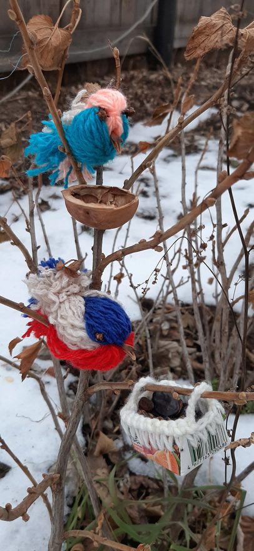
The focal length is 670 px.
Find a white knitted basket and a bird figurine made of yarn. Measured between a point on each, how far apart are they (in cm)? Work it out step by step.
White knitted basket: pixel (176, 428), depth: about 34.7 cm
Bird figurine made of yarn: pixel (77, 318), depth: about 35.0 cm
Gap in the image plane: about 7.6 cm
Depth gap = 35.0 - 34.7 = 0.3 cm
Straight-line distance = sqrt(gap in the image plane^2 + depth gap^2) = sqrt(7.6^2 + 0.3^2) = 7.6 cm
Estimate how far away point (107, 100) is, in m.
0.35
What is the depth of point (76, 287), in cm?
36.4
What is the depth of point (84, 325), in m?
0.35
